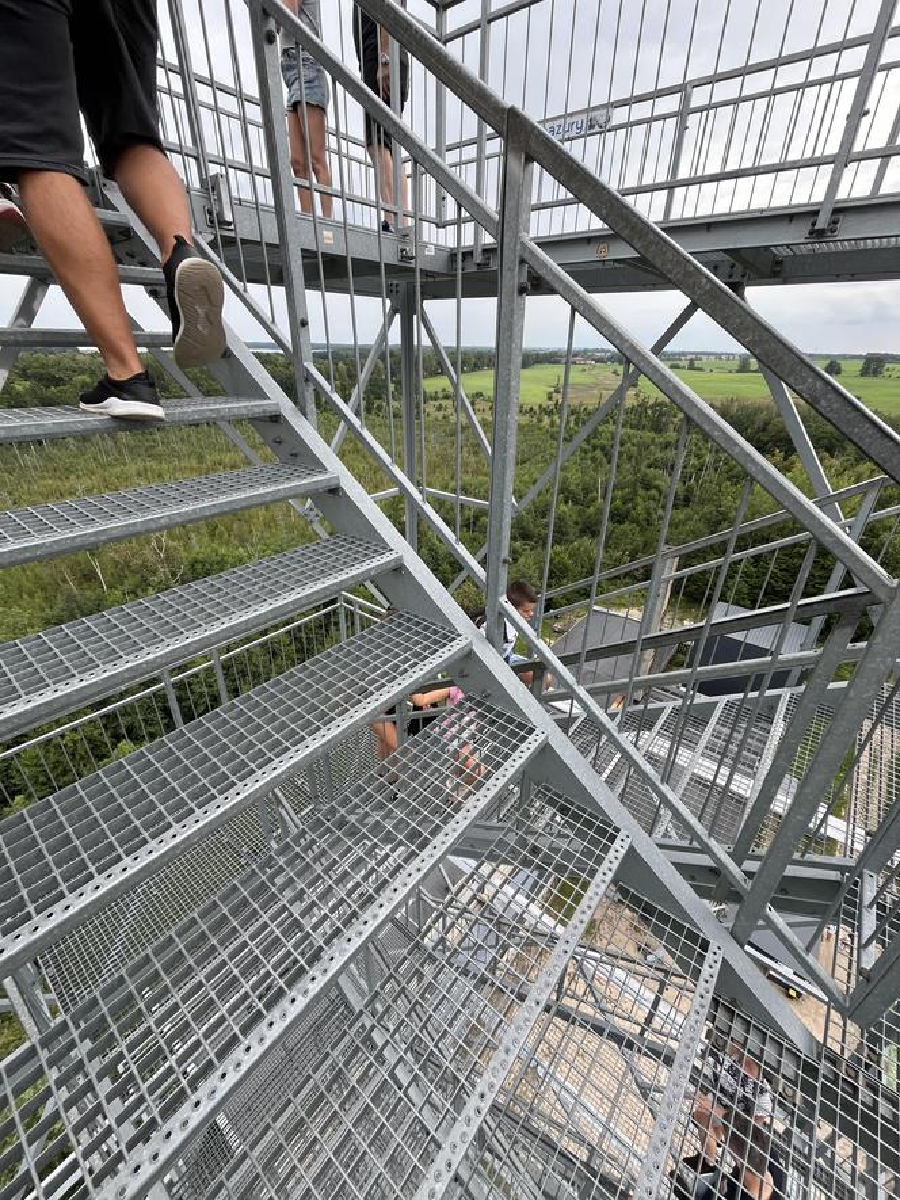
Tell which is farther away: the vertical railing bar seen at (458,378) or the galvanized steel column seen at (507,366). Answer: vertical railing bar
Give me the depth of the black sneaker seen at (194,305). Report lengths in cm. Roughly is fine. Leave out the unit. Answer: 136
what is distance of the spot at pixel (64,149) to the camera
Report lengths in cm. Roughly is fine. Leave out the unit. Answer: 118
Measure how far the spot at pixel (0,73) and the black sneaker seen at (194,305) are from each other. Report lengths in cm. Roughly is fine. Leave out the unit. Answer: 46
